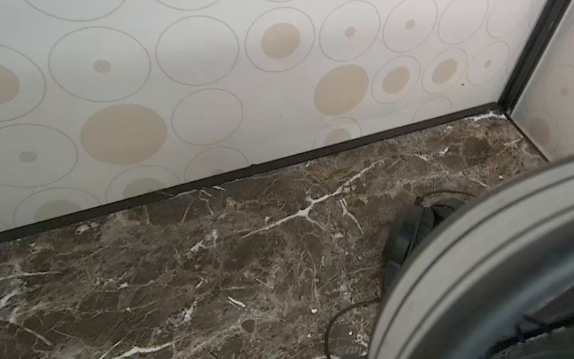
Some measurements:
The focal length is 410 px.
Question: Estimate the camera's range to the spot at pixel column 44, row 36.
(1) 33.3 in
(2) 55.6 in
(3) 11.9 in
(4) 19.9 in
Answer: (4) 19.9 in

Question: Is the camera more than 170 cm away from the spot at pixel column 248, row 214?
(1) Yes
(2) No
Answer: (2) No

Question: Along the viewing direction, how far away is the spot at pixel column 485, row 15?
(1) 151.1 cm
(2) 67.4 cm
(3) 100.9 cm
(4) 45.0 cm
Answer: (2) 67.4 cm

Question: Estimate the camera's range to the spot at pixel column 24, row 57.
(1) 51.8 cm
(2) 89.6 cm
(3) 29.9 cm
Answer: (1) 51.8 cm

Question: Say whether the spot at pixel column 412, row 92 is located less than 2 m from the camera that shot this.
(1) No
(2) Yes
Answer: (2) Yes

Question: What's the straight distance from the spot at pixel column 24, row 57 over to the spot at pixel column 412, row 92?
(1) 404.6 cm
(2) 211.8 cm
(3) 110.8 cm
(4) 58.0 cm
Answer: (4) 58.0 cm

